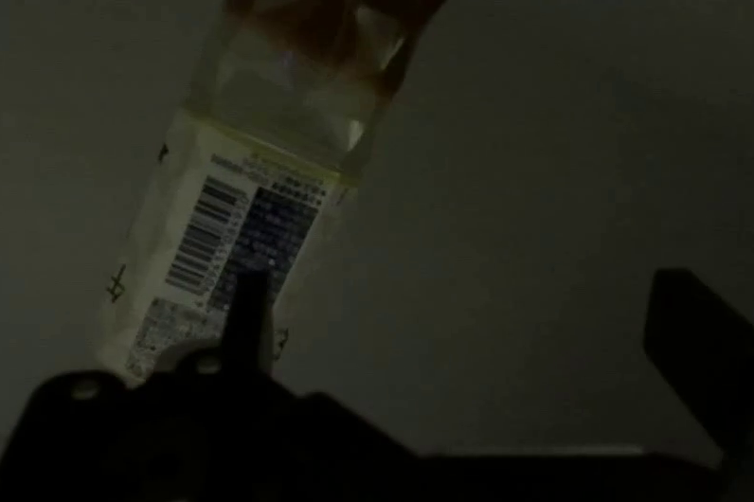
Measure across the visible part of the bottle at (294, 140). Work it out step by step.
Physical size ≈ 5.9 cm
Edge pixels: (184, 98), (363, 167)
Size in pixels = √((363 - 184)² + (167 - 98)²) = 192 px
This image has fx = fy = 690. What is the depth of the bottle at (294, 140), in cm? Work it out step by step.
Depth = focal length × physical size / size in pixels = 690 × 5.9 / 192 = 21.2 cm
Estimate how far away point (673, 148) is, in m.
0.417
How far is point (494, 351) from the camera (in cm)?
44.3
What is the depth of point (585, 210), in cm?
42.5
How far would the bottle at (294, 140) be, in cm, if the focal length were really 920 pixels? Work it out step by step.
Depth = focal length × physical size / size in pixels = 920 × 5.9 / 192 = 28.3 cm
